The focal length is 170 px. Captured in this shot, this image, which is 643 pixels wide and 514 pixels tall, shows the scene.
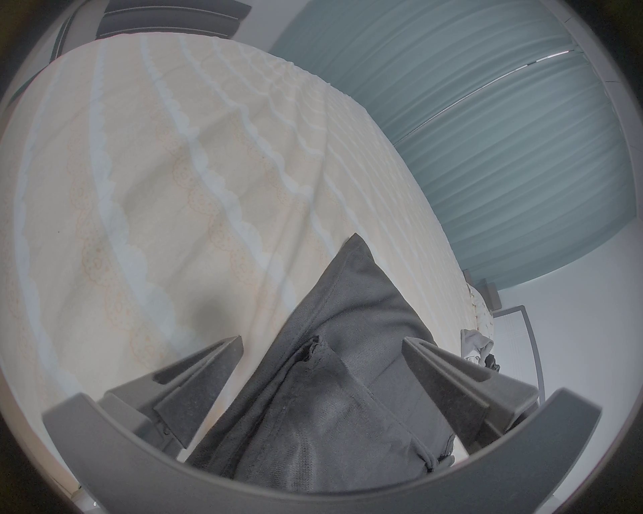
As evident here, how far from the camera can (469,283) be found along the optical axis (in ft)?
4.382

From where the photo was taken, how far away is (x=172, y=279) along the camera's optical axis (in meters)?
0.081

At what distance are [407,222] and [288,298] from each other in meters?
0.420

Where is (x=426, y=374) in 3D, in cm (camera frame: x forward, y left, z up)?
(6.6, -5.2, -5.7)

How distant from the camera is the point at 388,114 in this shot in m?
1.072

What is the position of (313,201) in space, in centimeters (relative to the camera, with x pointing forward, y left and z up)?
(18.8, 0.7, 6.1)

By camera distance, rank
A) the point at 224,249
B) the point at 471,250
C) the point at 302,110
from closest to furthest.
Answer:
1. the point at 224,249
2. the point at 302,110
3. the point at 471,250

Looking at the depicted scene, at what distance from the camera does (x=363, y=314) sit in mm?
169

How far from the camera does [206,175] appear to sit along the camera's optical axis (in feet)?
0.378

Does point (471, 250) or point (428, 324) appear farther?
point (471, 250)

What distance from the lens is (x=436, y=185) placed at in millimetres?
1199

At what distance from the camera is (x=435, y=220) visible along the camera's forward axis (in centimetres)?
93.5

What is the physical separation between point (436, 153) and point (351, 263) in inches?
58.65

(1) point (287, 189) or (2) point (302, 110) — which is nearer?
(1) point (287, 189)

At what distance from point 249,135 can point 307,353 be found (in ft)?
0.721

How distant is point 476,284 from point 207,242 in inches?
88.90

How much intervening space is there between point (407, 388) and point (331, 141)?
1.408 ft

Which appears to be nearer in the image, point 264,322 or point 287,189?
point 264,322

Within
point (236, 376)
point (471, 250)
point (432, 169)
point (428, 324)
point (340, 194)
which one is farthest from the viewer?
point (471, 250)

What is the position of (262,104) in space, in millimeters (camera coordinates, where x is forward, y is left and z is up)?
(194, 84, 222)

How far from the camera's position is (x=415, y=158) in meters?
1.168

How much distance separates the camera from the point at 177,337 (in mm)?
74

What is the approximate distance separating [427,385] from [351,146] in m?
0.444
